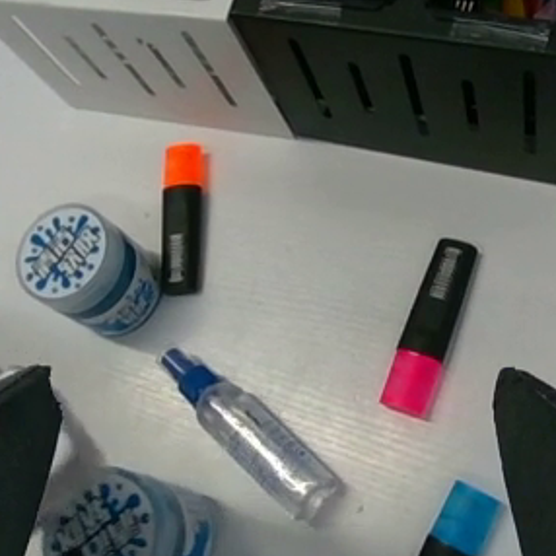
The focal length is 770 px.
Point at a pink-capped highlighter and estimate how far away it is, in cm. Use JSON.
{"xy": [417, 370], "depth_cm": 42.1}
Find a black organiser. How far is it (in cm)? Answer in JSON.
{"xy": [366, 30], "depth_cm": 36.9}
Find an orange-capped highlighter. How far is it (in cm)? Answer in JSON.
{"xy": [183, 158], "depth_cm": 51.4}
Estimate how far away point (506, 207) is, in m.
0.46
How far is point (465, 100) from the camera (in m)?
0.40
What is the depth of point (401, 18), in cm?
36.4
